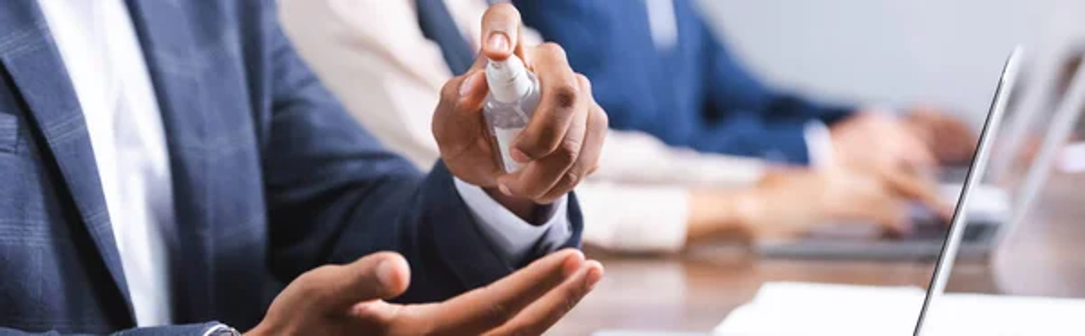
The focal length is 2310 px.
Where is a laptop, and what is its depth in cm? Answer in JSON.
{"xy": [926, 221], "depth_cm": 239.3}
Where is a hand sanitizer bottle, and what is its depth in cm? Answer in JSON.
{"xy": [509, 105], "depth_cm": 154.6}
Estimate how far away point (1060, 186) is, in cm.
254.6
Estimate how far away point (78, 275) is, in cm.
165.5
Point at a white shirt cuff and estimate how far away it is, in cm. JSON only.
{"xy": [514, 224], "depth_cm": 171.7}
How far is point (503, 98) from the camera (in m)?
1.534
